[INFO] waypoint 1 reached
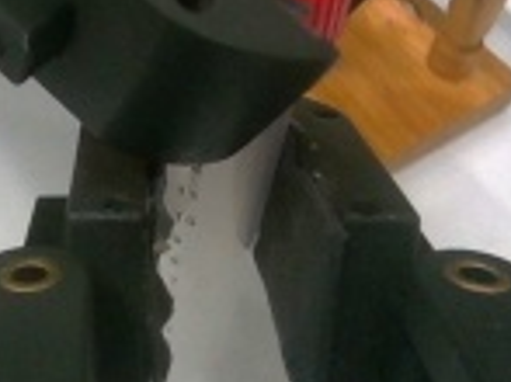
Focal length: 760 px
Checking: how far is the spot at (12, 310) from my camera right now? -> Approximately 6.5 cm
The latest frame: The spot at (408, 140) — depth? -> Approximately 24.0 cm
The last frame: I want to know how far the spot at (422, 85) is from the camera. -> Approximately 25.2 cm
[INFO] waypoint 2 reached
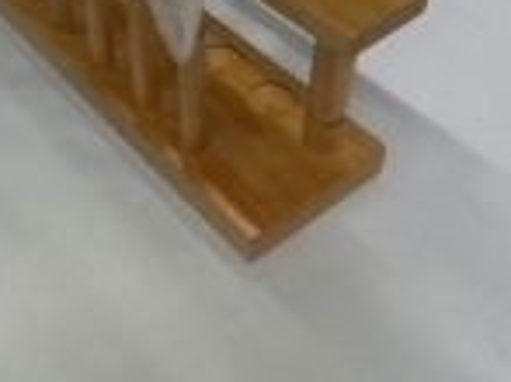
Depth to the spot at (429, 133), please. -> Approximately 31.6 cm
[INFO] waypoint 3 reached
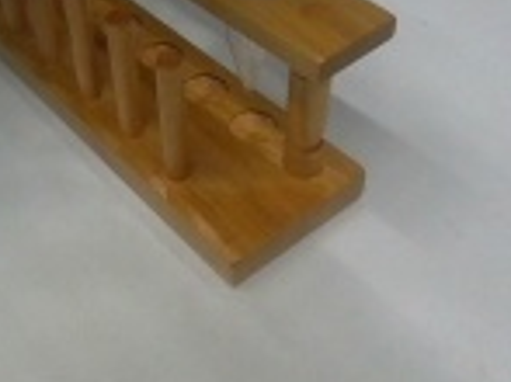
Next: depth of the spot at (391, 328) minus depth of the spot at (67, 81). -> Approximately -5.3 cm
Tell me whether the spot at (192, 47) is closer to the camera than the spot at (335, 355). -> No
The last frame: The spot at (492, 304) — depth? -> Approximately 27.8 cm
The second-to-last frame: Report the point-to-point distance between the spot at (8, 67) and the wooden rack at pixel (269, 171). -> Approximately 13.3 cm
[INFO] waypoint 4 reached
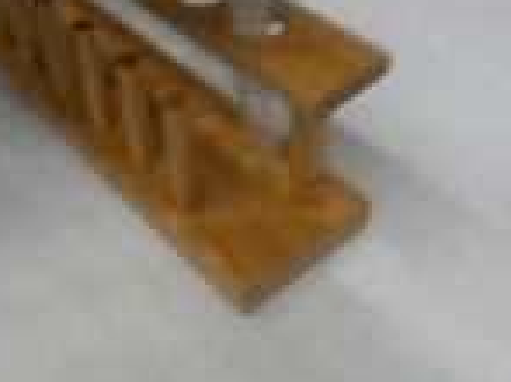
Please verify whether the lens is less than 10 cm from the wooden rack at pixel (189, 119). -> No
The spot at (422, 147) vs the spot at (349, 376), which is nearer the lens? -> The spot at (349, 376)
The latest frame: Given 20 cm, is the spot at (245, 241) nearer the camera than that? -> No
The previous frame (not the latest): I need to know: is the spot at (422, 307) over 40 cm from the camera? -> No
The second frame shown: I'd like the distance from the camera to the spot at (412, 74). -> Approximately 33.8 cm
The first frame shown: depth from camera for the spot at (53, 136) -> Approximately 24.3 cm
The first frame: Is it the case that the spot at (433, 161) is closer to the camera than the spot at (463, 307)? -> No
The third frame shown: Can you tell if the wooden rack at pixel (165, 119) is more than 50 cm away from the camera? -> No
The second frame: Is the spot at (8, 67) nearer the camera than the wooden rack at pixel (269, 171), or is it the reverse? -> The wooden rack at pixel (269, 171)
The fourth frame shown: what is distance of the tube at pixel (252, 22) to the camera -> Approximately 26.5 cm
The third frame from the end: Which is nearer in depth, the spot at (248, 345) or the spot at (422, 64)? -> The spot at (248, 345)
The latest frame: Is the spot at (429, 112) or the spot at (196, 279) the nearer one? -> The spot at (196, 279)
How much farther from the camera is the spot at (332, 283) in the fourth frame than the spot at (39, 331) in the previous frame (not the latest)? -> 4.1 cm
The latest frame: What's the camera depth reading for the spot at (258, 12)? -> Approximately 26.4 cm
